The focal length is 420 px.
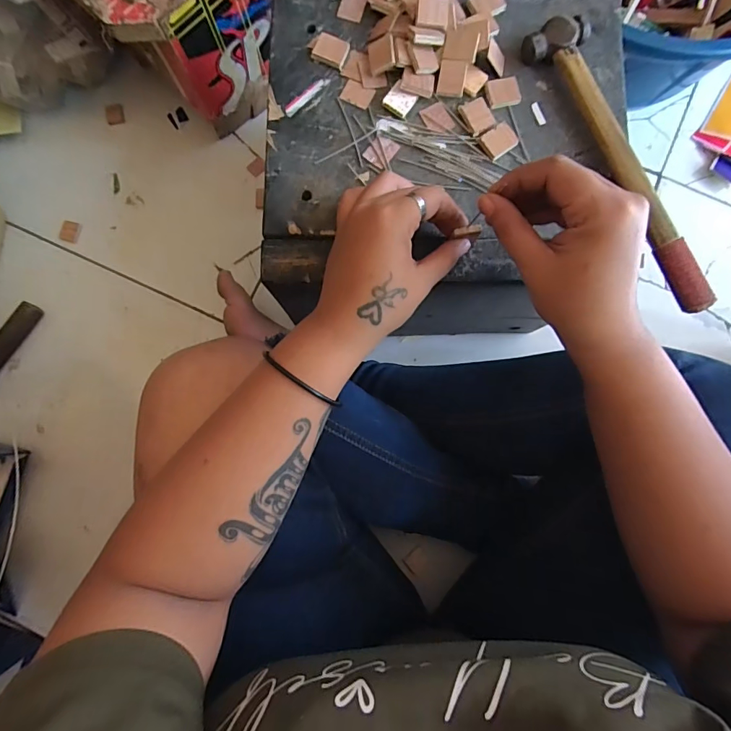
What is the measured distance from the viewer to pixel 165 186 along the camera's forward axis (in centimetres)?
54.1

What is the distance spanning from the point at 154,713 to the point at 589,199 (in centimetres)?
30.9

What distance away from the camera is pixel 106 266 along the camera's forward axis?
52.9 cm

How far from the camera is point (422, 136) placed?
325mm

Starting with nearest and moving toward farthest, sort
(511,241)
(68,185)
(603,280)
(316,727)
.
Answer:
1. (316,727)
2. (603,280)
3. (511,241)
4. (68,185)

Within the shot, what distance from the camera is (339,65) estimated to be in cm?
33.1

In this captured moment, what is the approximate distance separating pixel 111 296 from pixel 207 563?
1.350ft

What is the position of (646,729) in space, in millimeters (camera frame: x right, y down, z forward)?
(115, 149, 174)

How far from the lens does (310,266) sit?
315 millimetres

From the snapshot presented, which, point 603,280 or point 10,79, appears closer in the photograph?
point 603,280

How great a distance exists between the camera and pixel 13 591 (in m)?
0.461

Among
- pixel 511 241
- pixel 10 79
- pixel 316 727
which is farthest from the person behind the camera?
pixel 10 79

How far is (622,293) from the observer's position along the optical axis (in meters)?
0.227

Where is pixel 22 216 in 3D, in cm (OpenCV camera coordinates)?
(-43.0, -18.7, 53.2)

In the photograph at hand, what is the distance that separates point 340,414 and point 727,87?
66.3 cm

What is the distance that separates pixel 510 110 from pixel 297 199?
0.587 ft

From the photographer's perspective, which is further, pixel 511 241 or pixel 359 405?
pixel 359 405

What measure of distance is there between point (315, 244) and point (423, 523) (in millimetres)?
261

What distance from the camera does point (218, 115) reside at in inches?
19.90

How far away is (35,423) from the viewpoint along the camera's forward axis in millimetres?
498

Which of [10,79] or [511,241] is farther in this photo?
[10,79]

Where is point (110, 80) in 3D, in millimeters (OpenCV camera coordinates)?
(-332, -370, 551)

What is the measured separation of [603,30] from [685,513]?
362mm
